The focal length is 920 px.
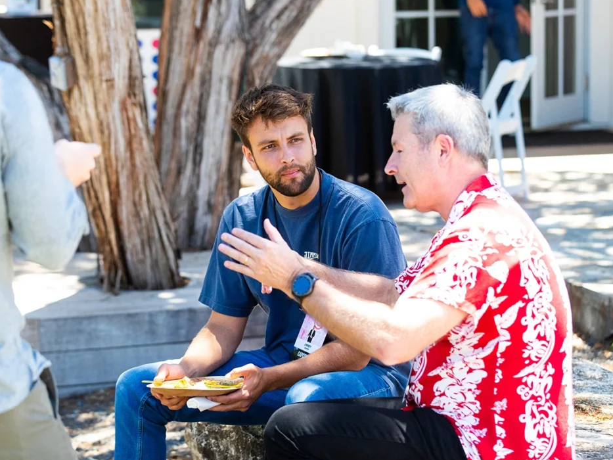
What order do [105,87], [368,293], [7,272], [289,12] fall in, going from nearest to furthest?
[7,272], [368,293], [105,87], [289,12]

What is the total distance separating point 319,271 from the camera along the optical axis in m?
2.36

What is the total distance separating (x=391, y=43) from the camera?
34.5ft

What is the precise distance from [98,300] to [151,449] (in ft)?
6.98

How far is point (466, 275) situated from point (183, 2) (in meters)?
3.79

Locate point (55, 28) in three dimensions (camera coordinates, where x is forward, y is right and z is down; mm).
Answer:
(4446, -1205, -967)

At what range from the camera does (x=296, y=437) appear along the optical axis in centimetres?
215

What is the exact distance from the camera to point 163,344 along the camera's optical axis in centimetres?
448

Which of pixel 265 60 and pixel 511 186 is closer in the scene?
pixel 265 60

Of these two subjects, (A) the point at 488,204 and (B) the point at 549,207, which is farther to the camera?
(B) the point at 549,207

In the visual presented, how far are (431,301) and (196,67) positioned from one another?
12.3 ft

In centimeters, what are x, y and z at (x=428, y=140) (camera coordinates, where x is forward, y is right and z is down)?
(213, 28, -21)

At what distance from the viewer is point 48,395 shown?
1840 millimetres

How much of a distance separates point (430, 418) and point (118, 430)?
105cm

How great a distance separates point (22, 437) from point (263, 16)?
4048 millimetres

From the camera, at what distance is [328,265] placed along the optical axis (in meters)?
2.75

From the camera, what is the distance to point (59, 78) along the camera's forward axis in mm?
4414

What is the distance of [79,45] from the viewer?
4.43 meters

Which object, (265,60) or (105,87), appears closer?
(105,87)

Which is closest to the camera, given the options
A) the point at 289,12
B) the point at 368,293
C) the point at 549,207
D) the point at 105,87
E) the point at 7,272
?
the point at 7,272

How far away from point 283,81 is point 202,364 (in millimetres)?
4637

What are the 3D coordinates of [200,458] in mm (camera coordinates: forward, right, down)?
(3121, -360, 771)

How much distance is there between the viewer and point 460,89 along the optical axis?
2.22 meters
